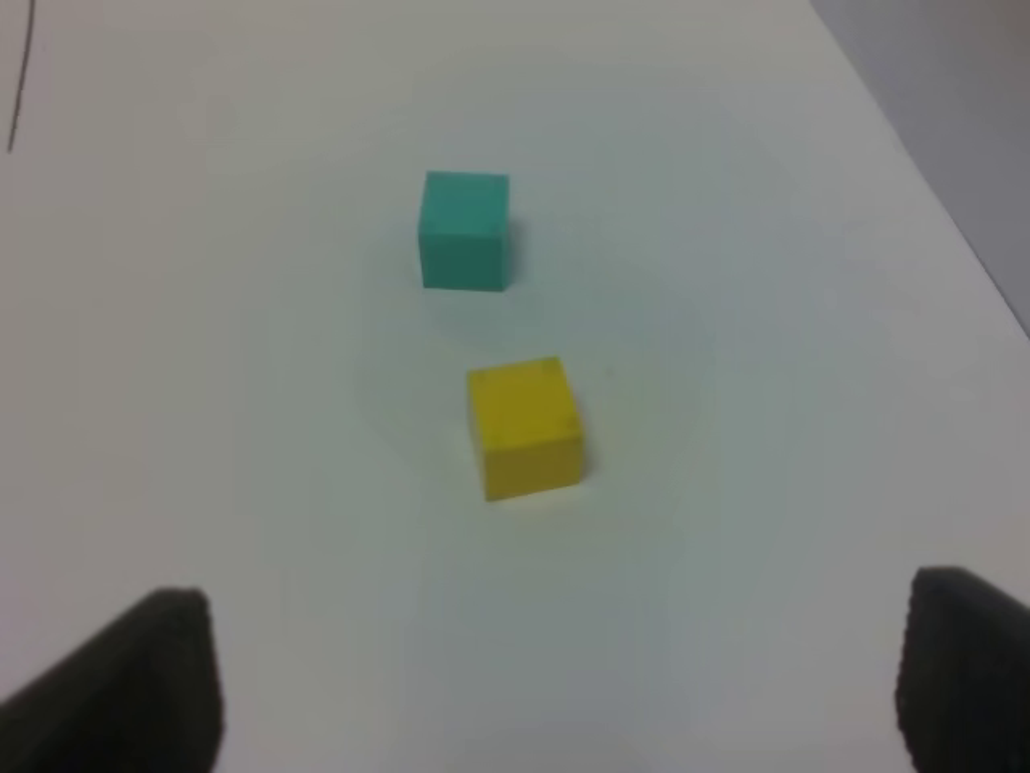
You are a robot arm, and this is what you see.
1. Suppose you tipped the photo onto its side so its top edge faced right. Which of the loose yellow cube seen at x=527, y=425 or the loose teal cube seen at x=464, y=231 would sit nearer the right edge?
The loose teal cube
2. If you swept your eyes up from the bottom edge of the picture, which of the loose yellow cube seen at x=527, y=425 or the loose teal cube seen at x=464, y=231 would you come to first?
The loose yellow cube
